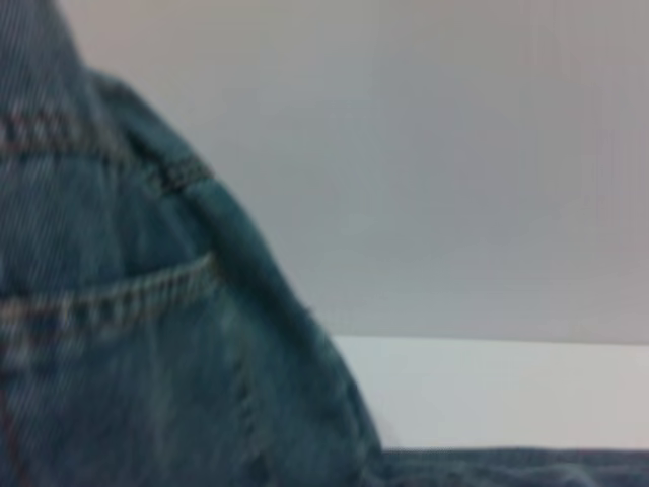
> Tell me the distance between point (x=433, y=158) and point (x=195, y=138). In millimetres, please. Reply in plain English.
In the real scene, point (x=433, y=158) and point (x=195, y=138) are separated by 165 millimetres, point to point.
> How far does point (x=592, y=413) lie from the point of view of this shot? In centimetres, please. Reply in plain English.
Point (x=592, y=413) appears at a camera distance of 29.5 centimetres.
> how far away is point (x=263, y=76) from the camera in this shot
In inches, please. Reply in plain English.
The distance between the lens and point (x=263, y=76) is 15.0 inches.
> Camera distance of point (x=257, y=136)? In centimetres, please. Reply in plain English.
Point (x=257, y=136) lies at roughly 39.9 centimetres from the camera.
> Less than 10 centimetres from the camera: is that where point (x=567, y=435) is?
Nope.
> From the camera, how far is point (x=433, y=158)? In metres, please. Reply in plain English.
Point (x=433, y=158) sits 0.359 metres from the camera.
